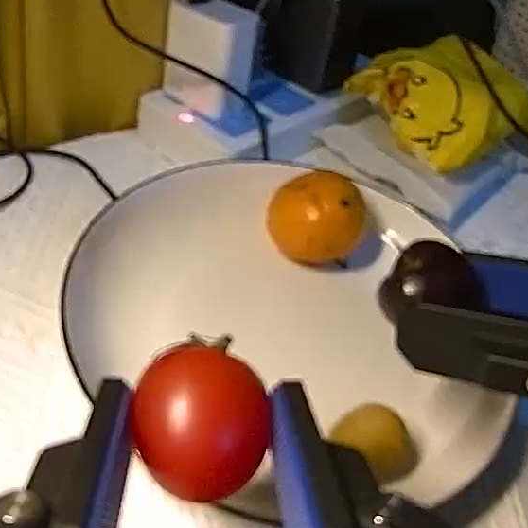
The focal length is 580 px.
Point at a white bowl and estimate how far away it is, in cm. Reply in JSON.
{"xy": [183, 256], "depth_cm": 24.6}
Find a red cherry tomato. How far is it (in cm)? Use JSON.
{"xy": [199, 419], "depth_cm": 10.6}
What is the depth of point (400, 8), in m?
0.335
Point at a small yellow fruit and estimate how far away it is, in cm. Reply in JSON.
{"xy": [372, 428], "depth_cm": 17.2}
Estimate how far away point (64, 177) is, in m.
0.296
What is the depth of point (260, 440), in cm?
11.2
